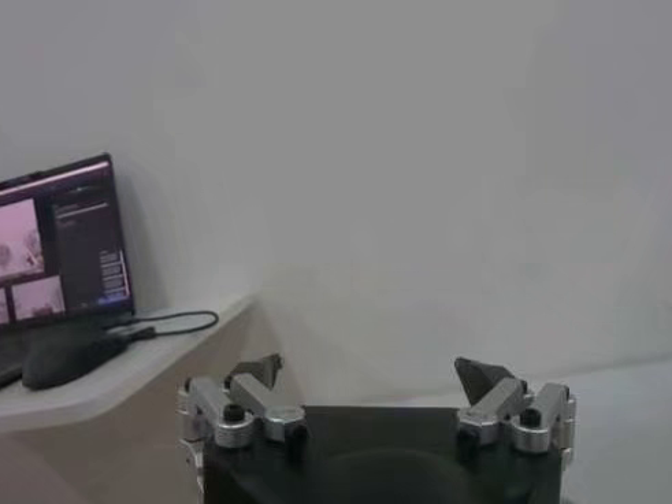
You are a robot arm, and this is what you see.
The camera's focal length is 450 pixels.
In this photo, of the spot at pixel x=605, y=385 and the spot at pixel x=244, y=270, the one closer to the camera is the spot at pixel x=605, y=385.
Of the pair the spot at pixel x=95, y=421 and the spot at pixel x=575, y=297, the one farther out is the spot at pixel x=95, y=421.
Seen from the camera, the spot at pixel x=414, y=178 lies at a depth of 63.2 cm.
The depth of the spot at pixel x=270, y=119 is 67.1 cm.
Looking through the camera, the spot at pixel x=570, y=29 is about 56.5 cm away.
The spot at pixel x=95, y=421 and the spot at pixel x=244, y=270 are 41.5 cm apart.
